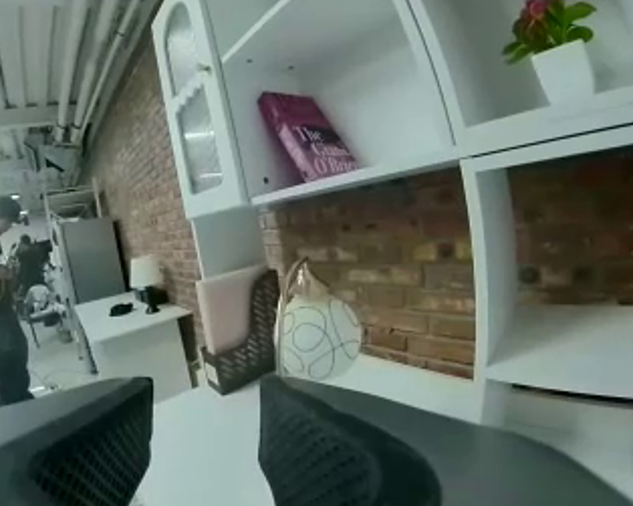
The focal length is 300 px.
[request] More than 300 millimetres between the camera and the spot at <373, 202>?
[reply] yes
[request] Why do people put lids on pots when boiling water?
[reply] A lid traps heat, so the water boils faster and uses less energy.
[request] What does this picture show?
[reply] It shows a gripper in front of a white desk and shelving unit set against a brick wall.
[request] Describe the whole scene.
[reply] A white desk with shelves above it stands against a brick wall, with a dark gripper in the foreground. A purple book and a potted plant sit on the shelves, and a rounded object with a looping line design stands on the desk by a dark holder. In the background on the left are another white table with a small lamp, a grey cabinet and some people.
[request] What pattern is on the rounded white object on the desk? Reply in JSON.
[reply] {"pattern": "looping curved lines"}
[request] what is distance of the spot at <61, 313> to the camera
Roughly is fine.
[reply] about 3069 millimetres
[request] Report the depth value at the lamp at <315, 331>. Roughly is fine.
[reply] about 432 millimetres
